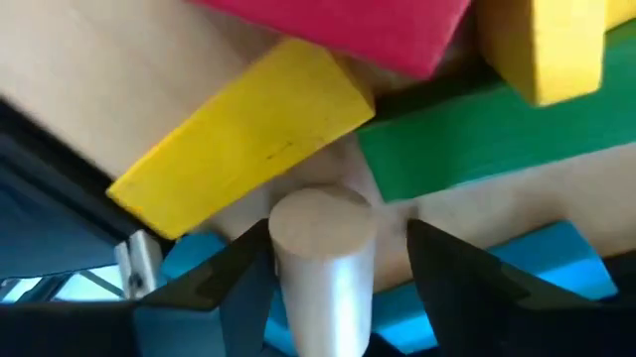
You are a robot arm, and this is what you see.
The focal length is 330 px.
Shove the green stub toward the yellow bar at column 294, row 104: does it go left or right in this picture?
Left.
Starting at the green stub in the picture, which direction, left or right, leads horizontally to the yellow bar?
Left.
